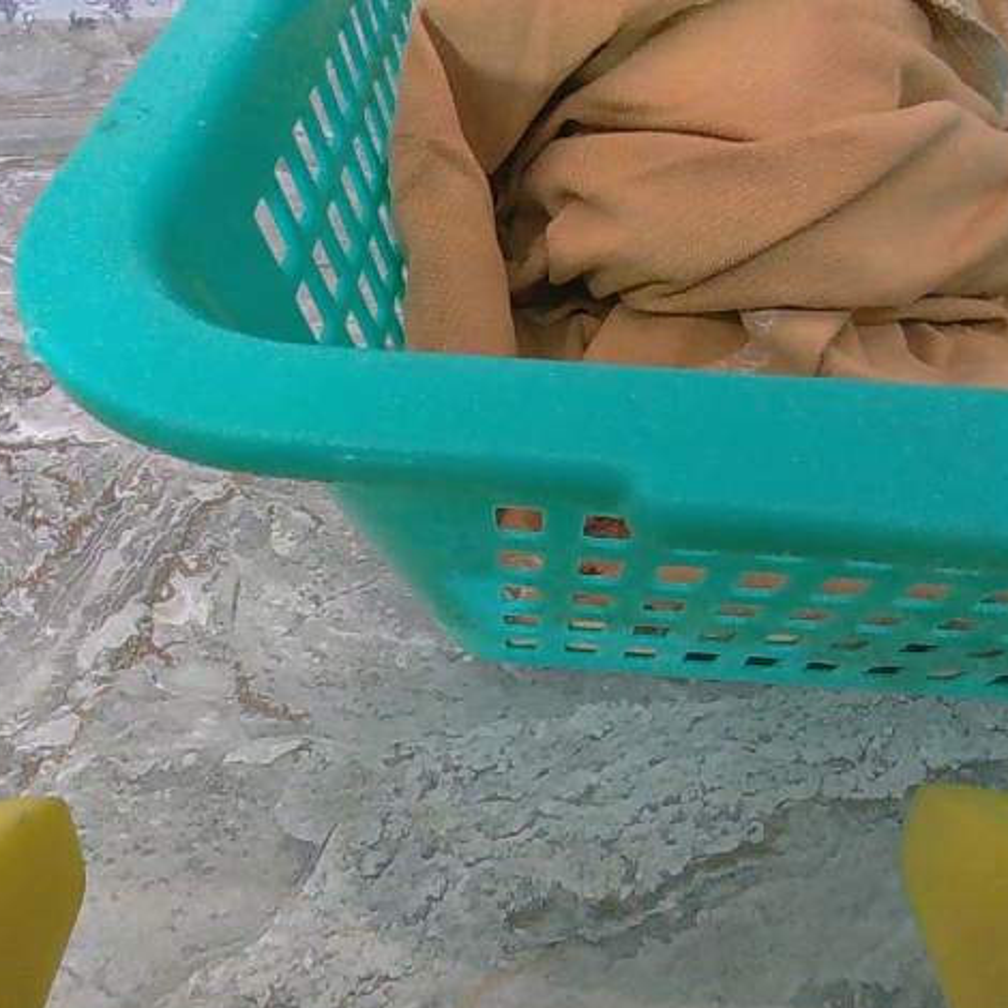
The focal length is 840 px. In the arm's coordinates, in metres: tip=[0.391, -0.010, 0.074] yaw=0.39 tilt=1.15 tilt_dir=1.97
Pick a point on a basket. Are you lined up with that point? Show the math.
Basket: at (826, 530)
Spot straight below the gripper: (498, 957)
Error right in the image ≈ 0.026 m
Error up in the image ≈ 0.006 m
Image right, in the arm's axes = (cos(yaw), sin(yaw)) = (cos(0.39), sin(0.39)) = (0.925, 0.380)
Image up, in the arm's axes = (-sin(yaw), cos(yaw)) = (-0.380, 0.925)
Move = error right × image right + error up × image up = 0.026 × (0.925, 0.380) + 0.006 × (-0.380, 0.925) = (0.022, 0.015) m
Target = tip + move = (0.391, -0.010) + (0.022, 0.015) = (0.413, 0.005) m
Distance to move = √(0.022² + 0.015²) = 0.027 m
Lined up (within 0.02 m)? 0.027 ≥ 0.02, so no
